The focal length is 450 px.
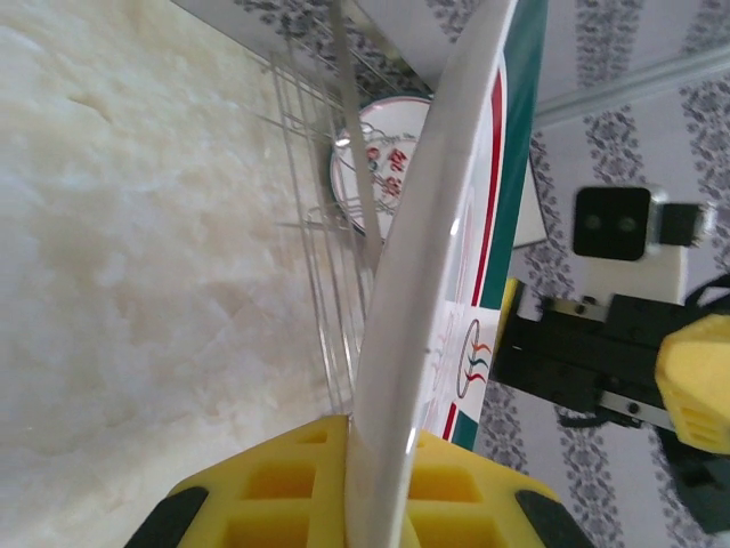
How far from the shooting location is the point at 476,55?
0.224 feet

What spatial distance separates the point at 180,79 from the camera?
1.162 ft

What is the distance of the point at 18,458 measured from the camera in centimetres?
21.3

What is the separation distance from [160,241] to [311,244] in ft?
0.648

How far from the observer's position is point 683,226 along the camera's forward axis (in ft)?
0.752

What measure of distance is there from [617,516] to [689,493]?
1.868 ft

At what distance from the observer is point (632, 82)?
69.1 centimetres

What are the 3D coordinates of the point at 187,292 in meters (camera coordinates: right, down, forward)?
(-0.122, 0.011, 0.323)

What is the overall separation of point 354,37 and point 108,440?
0.424 metres

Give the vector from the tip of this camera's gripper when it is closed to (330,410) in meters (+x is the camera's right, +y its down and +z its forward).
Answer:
(-0.029, 0.102, 0.366)

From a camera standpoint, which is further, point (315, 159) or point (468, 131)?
point (315, 159)

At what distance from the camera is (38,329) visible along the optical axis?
0.230 metres

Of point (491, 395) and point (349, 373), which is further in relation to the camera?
point (491, 395)

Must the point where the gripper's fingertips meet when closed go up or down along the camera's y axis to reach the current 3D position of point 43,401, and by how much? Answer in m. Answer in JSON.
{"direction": "down", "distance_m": 0.029}

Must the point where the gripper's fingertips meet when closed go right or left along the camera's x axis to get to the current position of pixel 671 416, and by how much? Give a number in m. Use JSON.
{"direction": "right", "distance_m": 0.122}

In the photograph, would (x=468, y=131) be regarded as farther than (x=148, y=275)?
No

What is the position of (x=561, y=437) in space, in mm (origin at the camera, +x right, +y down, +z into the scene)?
(357, 279, 778)

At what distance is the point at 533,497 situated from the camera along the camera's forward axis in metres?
0.062

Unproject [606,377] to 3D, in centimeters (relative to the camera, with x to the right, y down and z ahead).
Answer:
(13.5, 5.4, 24.2)

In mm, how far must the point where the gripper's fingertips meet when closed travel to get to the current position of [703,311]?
205

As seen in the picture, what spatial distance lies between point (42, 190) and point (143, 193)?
0.215ft

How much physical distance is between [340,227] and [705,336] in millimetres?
418

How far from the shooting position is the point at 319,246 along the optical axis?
50.3 centimetres

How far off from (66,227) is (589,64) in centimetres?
68.0

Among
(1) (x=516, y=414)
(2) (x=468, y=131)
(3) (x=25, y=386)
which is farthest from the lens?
(1) (x=516, y=414)

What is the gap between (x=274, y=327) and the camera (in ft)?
1.329

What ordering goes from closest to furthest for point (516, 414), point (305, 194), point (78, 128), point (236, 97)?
1. point (78, 128)
2. point (236, 97)
3. point (305, 194)
4. point (516, 414)
